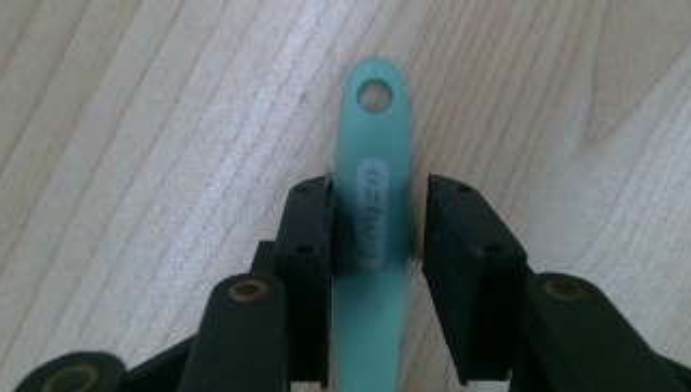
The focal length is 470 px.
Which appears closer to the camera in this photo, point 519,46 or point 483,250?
point 483,250

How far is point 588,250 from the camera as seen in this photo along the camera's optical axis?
0.114m

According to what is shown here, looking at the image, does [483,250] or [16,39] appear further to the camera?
[16,39]

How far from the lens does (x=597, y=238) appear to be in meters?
0.114

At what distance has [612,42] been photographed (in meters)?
0.110

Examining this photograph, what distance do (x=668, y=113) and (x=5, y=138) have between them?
15.8 centimetres

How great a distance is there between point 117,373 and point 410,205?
67 millimetres

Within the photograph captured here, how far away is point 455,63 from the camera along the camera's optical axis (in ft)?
0.360

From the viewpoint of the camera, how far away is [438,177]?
0.097 metres

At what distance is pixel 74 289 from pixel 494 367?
97 millimetres

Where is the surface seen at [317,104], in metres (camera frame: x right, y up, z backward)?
(-0.007, 0.022, -0.110)

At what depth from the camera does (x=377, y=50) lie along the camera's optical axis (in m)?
0.109

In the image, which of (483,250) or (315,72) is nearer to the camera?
(483,250)

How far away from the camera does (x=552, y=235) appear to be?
0.372 ft

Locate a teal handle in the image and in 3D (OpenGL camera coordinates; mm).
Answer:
[371,147], at (6, 11, -105)

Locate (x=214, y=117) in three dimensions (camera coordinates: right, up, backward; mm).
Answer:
(-31, 19, -109)

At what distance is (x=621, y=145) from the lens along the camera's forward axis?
0.112m

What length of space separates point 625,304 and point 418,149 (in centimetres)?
6.3
